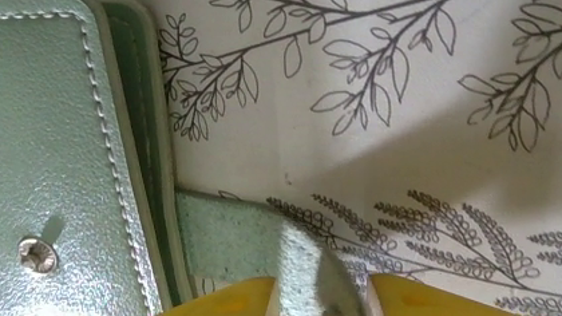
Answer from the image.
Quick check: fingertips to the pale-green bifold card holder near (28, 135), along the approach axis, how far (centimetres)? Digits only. 1.6
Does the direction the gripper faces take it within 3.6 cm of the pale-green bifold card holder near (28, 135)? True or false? false
